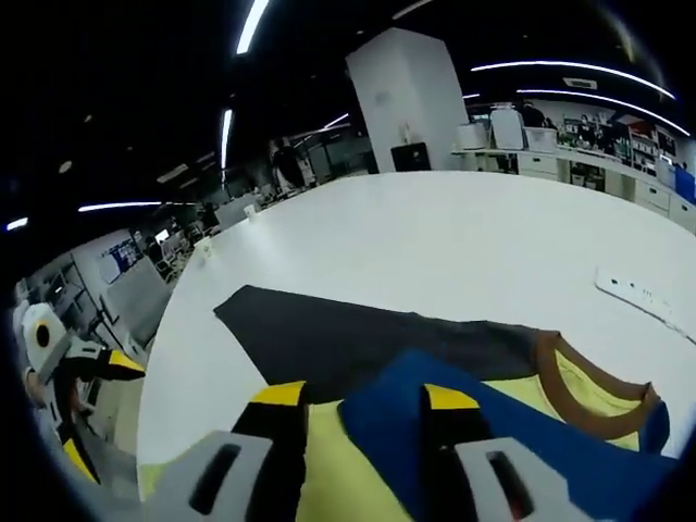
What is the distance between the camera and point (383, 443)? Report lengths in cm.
11.5 centimetres
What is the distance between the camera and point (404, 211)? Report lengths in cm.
51.0 centimetres
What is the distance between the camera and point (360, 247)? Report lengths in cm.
39.8 centimetres
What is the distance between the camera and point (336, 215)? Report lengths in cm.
63.5 centimetres
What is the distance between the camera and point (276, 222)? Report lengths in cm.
85.0 centimetres
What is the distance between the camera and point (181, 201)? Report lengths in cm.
397.5 centimetres
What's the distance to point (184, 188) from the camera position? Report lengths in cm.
391.6 centimetres
